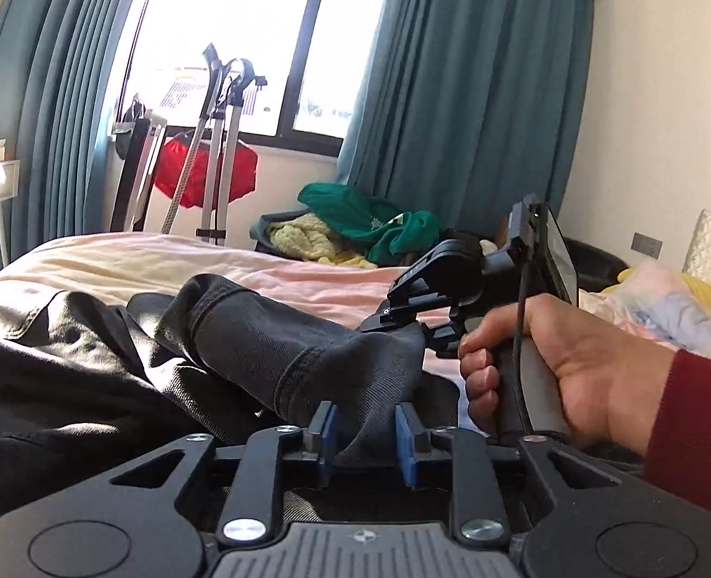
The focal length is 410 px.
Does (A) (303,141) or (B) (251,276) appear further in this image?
(A) (303,141)

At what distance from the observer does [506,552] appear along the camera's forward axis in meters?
0.05

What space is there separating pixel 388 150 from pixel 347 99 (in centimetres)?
36.9

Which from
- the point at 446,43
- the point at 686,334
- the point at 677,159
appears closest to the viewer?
the point at 686,334

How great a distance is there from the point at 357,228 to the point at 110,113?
4.166 ft

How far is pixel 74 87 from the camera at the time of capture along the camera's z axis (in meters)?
1.33

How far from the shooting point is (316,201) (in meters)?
1.68

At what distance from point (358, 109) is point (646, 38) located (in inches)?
66.92

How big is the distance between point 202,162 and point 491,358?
1315 millimetres

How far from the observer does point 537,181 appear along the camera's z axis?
6.989ft

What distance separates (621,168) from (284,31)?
1.88 metres

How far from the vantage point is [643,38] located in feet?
4.99

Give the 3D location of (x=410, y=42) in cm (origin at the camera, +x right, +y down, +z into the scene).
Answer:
(25.2, -118.0, 168.1)

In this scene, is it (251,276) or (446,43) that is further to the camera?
(446,43)

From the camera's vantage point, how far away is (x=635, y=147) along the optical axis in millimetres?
1667

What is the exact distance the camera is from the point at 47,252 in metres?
0.52

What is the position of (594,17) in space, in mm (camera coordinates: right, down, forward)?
(1501, -1780, 1841)

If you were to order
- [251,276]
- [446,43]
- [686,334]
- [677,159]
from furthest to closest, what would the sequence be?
[446,43] → [677,159] → [686,334] → [251,276]

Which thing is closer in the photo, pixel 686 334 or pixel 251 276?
pixel 251 276

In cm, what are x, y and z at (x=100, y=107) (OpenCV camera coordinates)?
(-111.0, -80.9, 139.5)

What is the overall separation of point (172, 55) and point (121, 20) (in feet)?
1.28

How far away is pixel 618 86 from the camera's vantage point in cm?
174.4

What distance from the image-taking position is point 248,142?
6.025 feet
